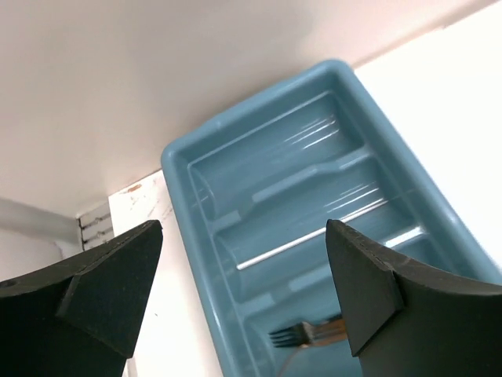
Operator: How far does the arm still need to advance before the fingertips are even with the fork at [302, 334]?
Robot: 0.023 m
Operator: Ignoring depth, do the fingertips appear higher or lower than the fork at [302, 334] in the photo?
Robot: Higher
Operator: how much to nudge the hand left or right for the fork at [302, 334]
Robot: Right 0.068 m
